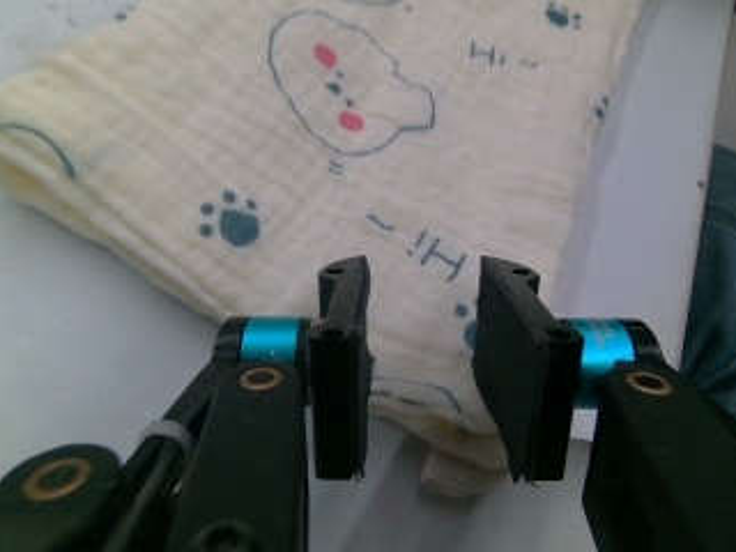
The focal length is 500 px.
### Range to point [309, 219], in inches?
Approx. 5.1 in.

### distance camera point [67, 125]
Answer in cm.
Approx. 11.6 cm.

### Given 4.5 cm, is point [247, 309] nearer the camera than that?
No.

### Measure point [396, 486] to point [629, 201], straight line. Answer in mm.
Approx. 121 mm.

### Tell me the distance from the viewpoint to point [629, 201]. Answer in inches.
Approx. 6.5 in.

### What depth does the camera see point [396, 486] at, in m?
Approx. 0.107 m.

